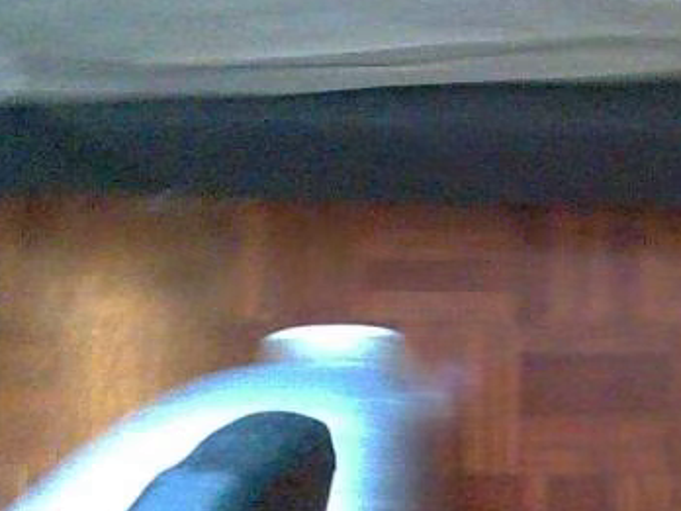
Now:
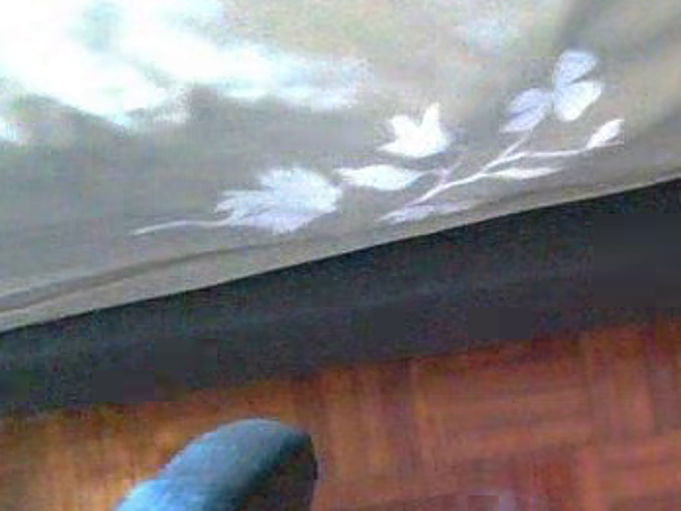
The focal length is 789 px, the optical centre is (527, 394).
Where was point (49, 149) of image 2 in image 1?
out of view
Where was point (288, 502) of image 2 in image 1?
on the gripper
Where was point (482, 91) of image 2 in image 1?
out of view
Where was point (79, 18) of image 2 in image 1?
out of view
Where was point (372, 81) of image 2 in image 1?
out of view
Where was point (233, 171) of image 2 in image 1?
out of view
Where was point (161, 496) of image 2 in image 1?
on the gripper
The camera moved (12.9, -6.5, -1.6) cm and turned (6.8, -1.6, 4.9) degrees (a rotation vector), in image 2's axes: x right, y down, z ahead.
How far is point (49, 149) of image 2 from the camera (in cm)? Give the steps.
Match in image 1: out of view, so can't triangulate
Depth by eye ≈ 31.8 cm
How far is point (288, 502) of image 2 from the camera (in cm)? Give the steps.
Match in image 1: it moves with the camera, so can't triangulate
Depth by eye ≈ 9.1 cm
